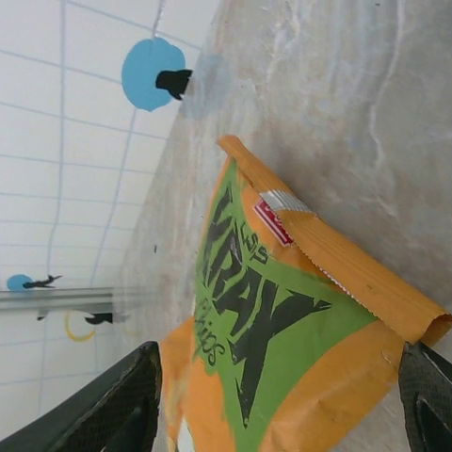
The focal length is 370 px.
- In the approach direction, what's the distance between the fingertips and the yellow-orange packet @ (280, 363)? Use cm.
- Roughly 1.8 cm.
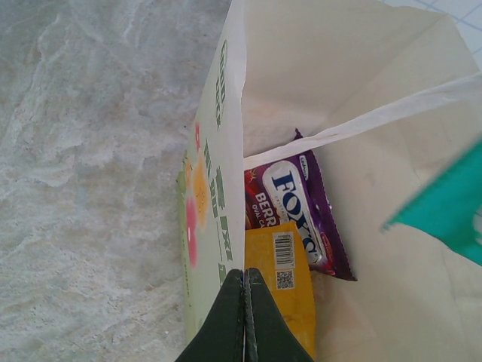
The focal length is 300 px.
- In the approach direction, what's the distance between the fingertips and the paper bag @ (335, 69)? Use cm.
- Roughly 17.8 cm.
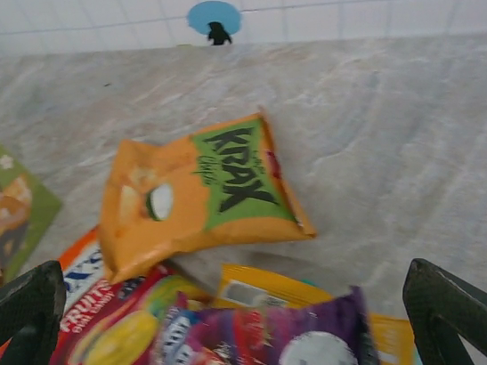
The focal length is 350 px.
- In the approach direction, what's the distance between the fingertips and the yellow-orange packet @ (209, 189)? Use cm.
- Roughly 17.9 cm.
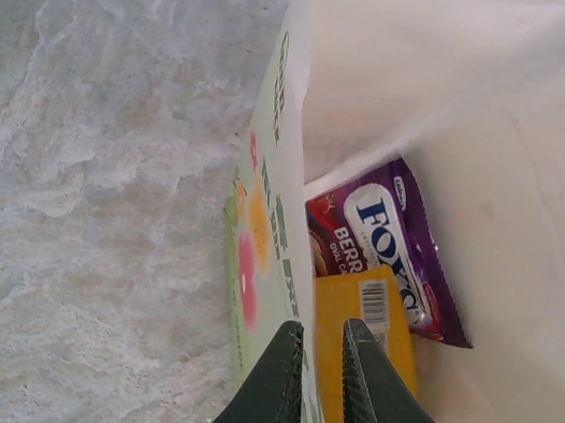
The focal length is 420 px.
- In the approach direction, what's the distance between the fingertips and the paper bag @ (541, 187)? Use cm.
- Roughly 9.8 cm.
